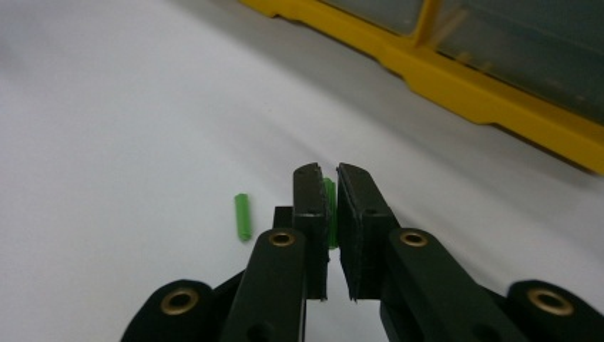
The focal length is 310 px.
How far is pixel <436, 110> from where the picture was taken?
Answer:
In this image, the depth of pixel <436, 110> is roughly 20.3cm.
depth check: pixel <453, 103> beyond pixel <459, 245>?
Answer:
yes
Depth estimate for pixel <97, 136>, please.
Answer:
From the viewpoint of this photo, pixel <97, 136> is 19.9cm away.
What's the depth to pixel <549, 107>?
Answer:
From where the picture was taken, pixel <549, 107> is about 16.6cm away.
